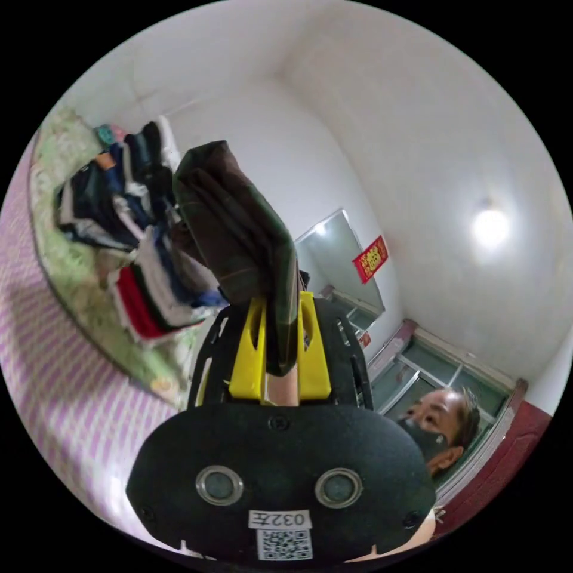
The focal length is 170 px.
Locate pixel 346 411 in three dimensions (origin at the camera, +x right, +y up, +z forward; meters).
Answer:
(0.020, -0.042, 0.048)

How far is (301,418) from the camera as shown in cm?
4.7

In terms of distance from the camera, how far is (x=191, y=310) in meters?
0.359

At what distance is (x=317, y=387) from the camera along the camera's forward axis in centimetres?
6.3

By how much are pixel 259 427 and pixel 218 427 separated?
0.57 inches

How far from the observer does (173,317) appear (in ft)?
1.086

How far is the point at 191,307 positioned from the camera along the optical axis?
1.158 ft

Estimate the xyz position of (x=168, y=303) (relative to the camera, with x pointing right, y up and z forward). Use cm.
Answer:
(-27.5, -2.6, 31.9)

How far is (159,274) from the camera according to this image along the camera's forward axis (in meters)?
0.310

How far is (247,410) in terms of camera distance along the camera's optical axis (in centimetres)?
4.9

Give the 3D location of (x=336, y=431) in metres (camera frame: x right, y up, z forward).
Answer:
(0.015, -0.046, 0.043)

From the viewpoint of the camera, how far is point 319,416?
47mm

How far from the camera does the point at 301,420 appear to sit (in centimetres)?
4.6
